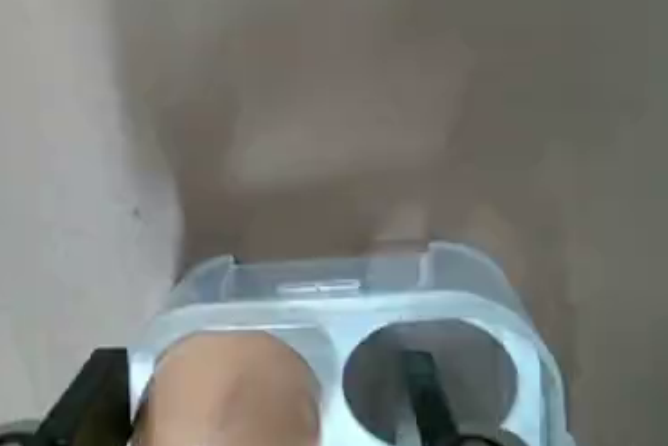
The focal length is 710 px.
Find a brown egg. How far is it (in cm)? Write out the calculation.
Location: (225, 441)
Endpoints: (133, 444), (317, 444)
Span in the image = 317 - 133 = 184 px
Physical span ≈ 3.9 cm
Depth = focal length * physical span / span in the image = 710 * 3.9 / 184 = 15.0 cm
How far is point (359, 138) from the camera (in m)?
0.180
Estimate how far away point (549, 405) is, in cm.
17.6
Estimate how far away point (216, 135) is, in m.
0.184
